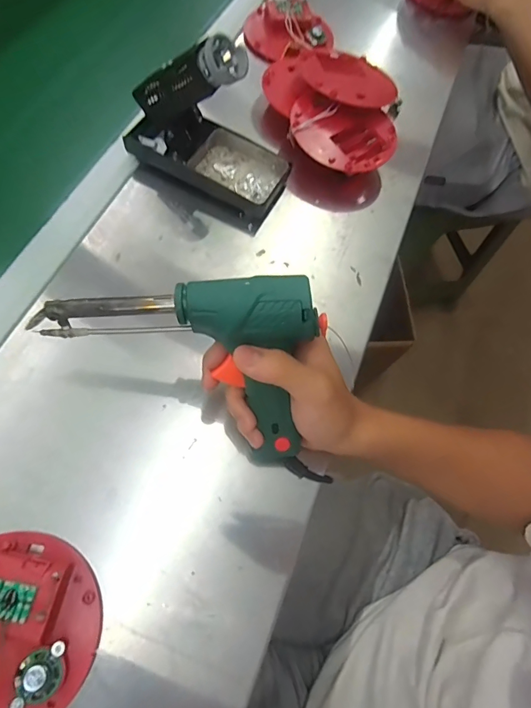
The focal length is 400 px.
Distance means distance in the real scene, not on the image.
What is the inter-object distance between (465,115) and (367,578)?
78.9 cm

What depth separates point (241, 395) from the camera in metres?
0.299

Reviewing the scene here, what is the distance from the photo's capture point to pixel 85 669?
269 millimetres

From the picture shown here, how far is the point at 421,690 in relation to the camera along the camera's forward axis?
1.089 feet

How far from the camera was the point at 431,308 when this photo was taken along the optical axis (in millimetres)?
1309

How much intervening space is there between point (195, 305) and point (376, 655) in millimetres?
357

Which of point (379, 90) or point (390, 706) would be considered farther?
point (379, 90)

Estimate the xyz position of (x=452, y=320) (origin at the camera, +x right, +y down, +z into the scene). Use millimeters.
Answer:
(598, -106, 1274)

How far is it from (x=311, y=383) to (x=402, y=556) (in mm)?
290

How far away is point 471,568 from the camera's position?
395 millimetres

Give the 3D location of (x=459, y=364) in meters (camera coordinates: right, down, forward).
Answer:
(0.625, 0.033, 1.283)

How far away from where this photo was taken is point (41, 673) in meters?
0.252

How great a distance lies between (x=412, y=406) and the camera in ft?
4.121

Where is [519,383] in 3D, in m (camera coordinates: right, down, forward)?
(0.815, 0.094, 1.278)

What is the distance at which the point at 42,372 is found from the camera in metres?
0.351

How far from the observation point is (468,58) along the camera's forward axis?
31.53 inches

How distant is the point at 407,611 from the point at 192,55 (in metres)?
0.527

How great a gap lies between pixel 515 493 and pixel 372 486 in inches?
7.23

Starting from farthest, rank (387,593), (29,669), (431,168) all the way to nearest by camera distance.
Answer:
(431,168), (387,593), (29,669)

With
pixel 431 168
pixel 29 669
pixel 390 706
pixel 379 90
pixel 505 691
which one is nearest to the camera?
pixel 29 669

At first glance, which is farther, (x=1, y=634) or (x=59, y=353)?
(x=59, y=353)

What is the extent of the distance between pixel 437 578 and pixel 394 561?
4.9cm

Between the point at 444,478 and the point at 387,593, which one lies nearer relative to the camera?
the point at 444,478
